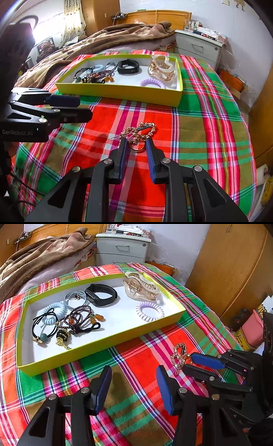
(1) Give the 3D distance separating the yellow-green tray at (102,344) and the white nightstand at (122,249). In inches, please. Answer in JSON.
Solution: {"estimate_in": 33.0}
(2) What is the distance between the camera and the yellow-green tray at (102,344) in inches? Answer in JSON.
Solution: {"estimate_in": 5.4}
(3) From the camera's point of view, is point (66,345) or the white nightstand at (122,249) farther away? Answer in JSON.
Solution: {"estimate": "white nightstand at (122,249)"}
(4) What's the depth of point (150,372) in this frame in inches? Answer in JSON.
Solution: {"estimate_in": 5.8}
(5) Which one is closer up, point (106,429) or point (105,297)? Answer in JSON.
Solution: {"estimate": "point (106,429)"}
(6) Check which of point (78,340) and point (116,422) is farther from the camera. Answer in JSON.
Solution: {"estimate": "point (78,340)"}
